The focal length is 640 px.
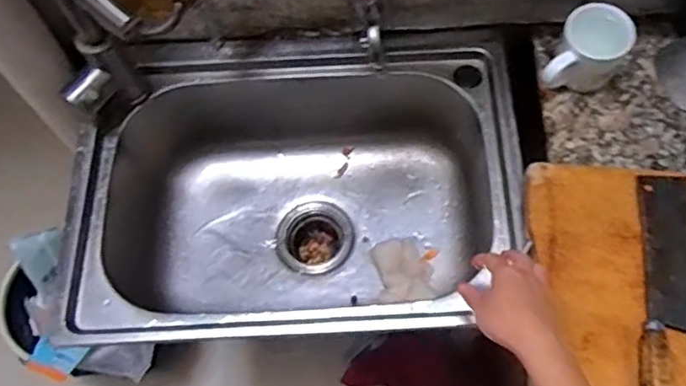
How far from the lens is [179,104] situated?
90.6cm

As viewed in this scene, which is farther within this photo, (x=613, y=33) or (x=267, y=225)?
(x=267, y=225)

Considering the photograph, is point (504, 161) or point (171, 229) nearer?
point (504, 161)

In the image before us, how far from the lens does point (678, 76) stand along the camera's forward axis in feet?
2.506

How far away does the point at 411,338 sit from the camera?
4.368 feet

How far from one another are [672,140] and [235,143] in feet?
1.925

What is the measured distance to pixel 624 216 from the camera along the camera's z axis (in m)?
0.673

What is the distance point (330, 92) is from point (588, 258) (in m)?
0.457

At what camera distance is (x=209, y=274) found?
34.96 inches

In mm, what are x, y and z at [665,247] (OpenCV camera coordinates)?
(342, 58, 650)

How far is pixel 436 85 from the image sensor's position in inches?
36.83

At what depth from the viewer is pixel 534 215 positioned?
2.206 feet

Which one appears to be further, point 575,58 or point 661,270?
point 575,58

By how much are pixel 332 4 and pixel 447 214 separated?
33.0 centimetres

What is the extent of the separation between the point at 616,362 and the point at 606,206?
17.3cm

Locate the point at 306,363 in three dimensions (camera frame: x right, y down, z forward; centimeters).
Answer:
(-7.4, 35.6, 133.4)

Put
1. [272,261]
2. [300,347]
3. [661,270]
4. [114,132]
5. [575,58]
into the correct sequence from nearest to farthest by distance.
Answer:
[661,270] < [575,58] < [114,132] < [272,261] < [300,347]

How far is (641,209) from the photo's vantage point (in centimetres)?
67.4

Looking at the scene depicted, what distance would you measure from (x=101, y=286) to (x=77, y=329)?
2.02 inches

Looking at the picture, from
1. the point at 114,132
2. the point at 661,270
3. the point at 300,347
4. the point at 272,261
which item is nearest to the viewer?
the point at 661,270

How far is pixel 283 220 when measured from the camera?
93.1cm

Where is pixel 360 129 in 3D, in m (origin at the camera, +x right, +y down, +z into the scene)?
(0.028, -0.096, 0.963)

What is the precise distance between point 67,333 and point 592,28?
668 mm
